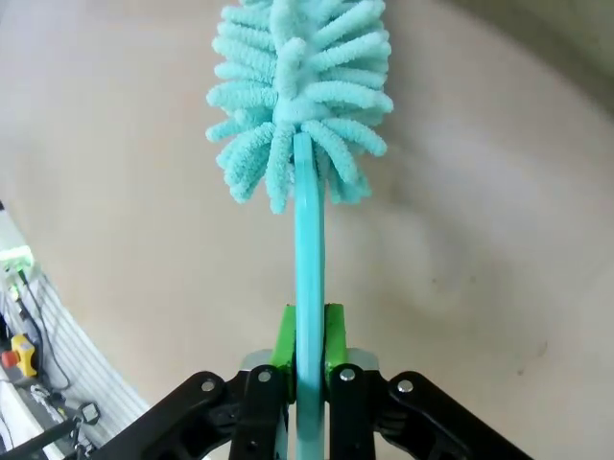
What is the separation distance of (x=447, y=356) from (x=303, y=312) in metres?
0.154

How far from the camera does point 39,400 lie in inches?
24.47

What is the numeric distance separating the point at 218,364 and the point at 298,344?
193mm

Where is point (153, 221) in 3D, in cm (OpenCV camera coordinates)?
(-13.6, -1.3, 28.7)

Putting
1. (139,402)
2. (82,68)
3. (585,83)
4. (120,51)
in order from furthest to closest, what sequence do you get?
(139,402)
(82,68)
(120,51)
(585,83)

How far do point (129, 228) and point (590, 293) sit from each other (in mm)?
385

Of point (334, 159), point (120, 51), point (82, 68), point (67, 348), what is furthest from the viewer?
point (67, 348)

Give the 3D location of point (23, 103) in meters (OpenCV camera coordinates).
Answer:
(-0.421, -0.198, 0.363)

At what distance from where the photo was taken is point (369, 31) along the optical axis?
0.387ft

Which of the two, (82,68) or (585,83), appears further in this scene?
(82,68)

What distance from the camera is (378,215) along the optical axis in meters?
0.226

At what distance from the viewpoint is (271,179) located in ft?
0.397

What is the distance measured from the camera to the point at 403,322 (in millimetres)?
227

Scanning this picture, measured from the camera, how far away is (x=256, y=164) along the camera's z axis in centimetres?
13.0

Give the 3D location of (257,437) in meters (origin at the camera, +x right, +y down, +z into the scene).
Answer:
(-0.013, 0.053, 0.080)

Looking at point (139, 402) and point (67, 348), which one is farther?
point (67, 348)

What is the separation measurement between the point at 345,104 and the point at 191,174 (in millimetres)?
188

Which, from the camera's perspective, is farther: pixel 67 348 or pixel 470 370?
pixel 67 348

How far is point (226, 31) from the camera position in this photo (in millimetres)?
118

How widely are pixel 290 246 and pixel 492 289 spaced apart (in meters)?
0.144

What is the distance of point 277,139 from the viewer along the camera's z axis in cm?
11.7

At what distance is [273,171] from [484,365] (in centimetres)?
20.0

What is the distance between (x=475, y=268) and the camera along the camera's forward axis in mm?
209
